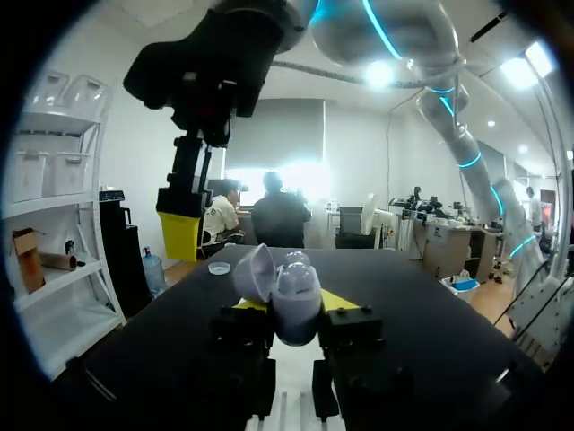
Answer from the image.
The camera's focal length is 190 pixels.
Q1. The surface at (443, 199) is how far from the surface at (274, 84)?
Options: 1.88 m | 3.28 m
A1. 3.28 m

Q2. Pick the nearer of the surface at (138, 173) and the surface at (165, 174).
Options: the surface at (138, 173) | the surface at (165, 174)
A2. the surface at (138, 173)

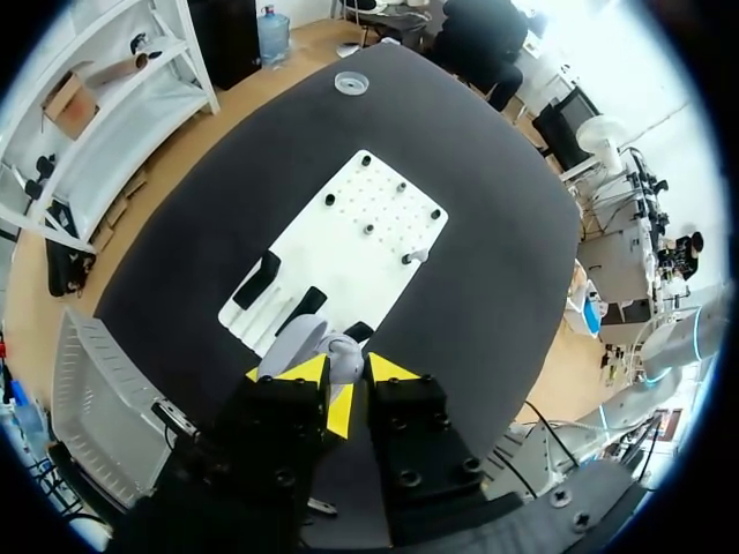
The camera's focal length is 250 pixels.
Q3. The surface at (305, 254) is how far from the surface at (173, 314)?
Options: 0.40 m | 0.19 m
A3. 0.19 m

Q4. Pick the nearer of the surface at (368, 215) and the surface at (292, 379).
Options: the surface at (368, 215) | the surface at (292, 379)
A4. the surface at (292, 379)

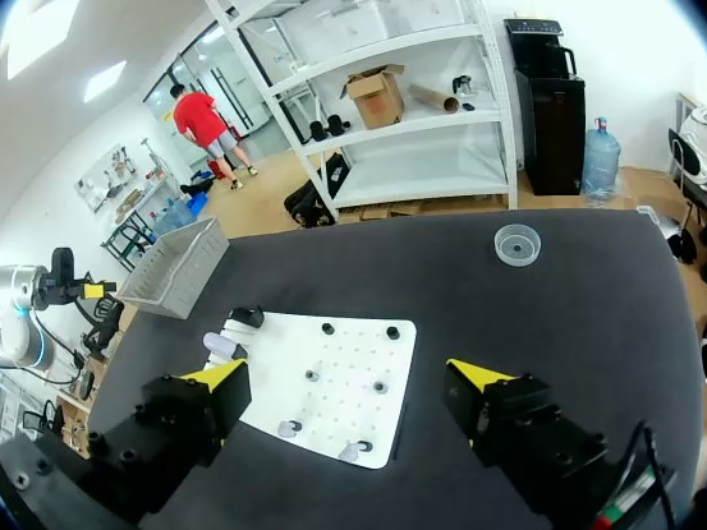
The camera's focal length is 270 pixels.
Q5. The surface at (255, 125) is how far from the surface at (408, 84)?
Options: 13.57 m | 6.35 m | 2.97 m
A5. 2.97 m

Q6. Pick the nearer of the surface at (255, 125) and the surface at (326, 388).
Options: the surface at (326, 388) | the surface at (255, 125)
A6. the surface at (326, 388)

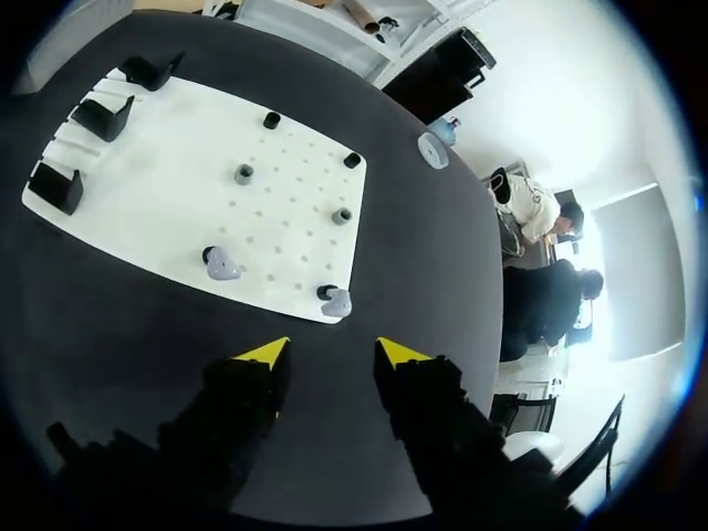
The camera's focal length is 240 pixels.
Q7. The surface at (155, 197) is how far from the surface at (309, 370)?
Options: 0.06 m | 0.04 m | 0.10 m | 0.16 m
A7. 0.16 m

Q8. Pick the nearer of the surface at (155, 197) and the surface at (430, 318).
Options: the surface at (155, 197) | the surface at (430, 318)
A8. the surface at (155, 197)

